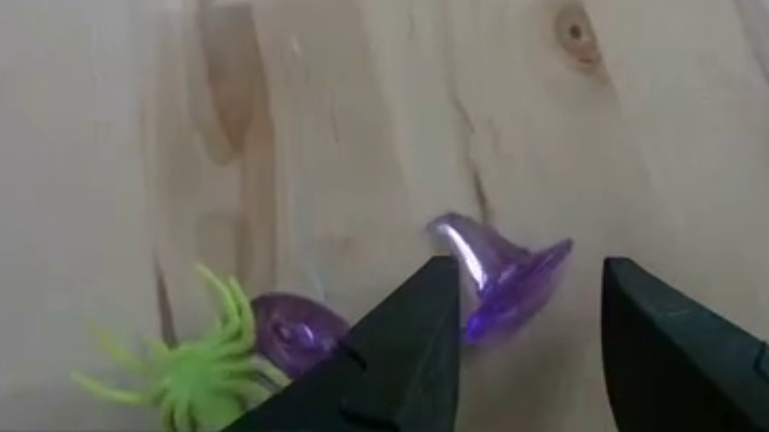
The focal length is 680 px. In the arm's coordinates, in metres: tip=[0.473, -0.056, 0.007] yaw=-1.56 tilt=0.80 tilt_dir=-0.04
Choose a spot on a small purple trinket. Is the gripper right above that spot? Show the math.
Small purple trinket: pixel (514, 275)
Spot straight below the gripper: (541, 307)
Offset right in the picture: about -0.005 m
Offset up in the picture: about 0.005 m
Picture right, in the arm's axes = (cos(yaw), sin(yaw)) = (cos(-1.56), sin(-1.56)) = (0.011, -1.000)
Picture up, in the arm's axes = (-sin(yaw), cos(yaw)) = (1.000, 0.011)
Move = offset right * picture right + offset up * picture up = -0.005 * (0.011, -1.000) + 0.005 * (1.000, 0.011) = (0.005, 0.005) m
Target = tip + move = (0.473, -0.056) + (0.005, 0.005) = (0.478, -0.051) m
Distance to move = sqrt(0.005^2 + 0.005^2) = 0.007 m
Lined up (within 0.02 m)? 0.007 < 0.02, so yes
